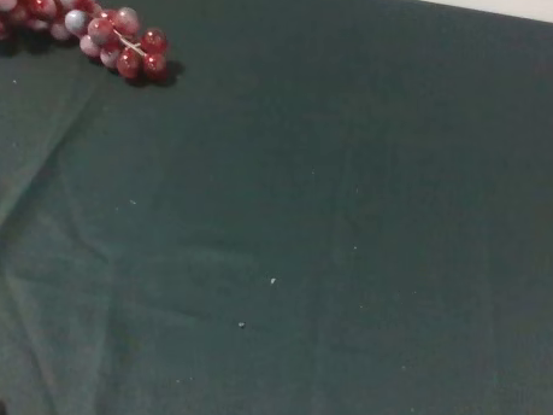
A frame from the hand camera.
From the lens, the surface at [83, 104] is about 53 centimetres away.
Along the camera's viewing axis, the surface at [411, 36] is 61 centimetres out.
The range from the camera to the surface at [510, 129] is 54 centimetres.
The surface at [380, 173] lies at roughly 50 centimetres from the camera.
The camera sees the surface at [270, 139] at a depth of 52 centimetres.
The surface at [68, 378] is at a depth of 39 centimetres.
